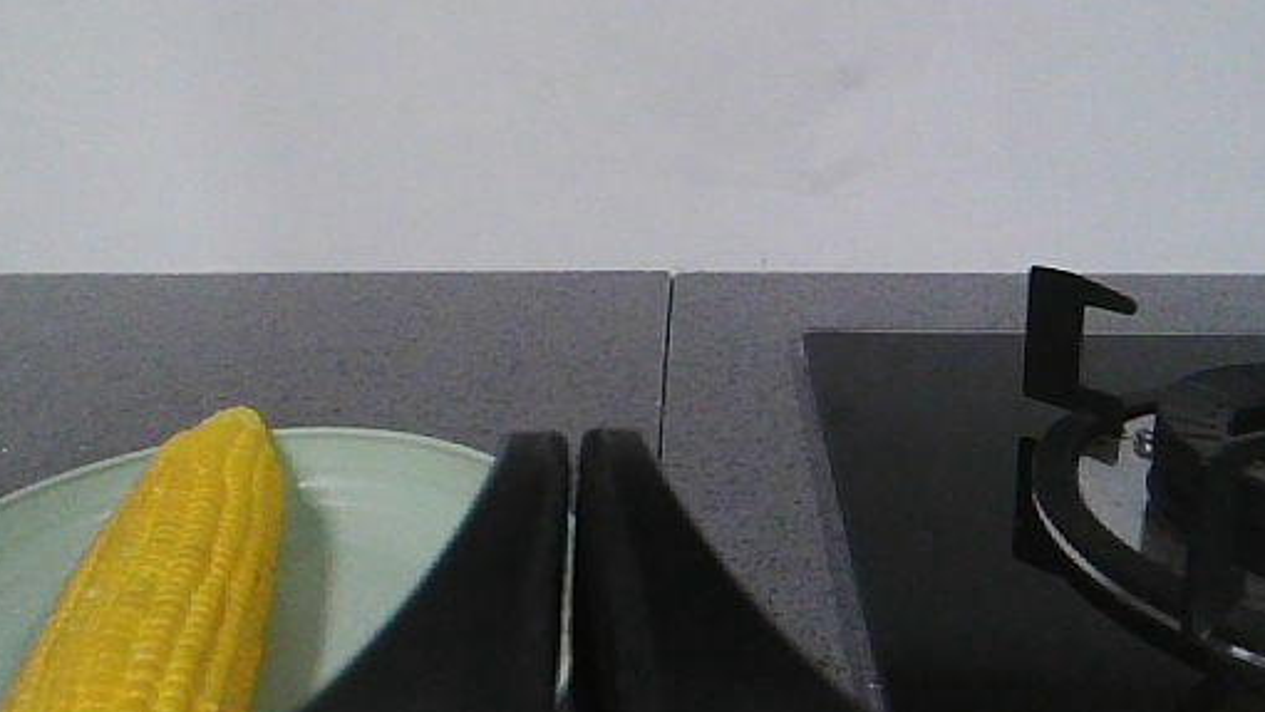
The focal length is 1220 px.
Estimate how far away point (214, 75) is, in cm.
62.8
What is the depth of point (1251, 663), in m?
0.337
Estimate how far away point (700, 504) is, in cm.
42.9
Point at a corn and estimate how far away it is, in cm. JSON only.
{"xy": [125, 705], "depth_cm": 26.2}
